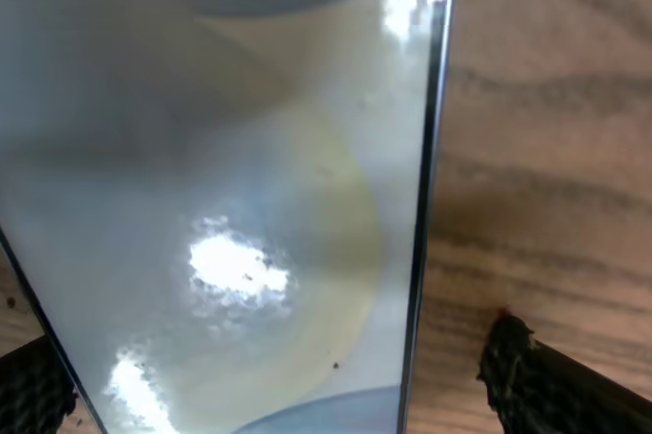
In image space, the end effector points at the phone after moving up.
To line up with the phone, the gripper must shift left.
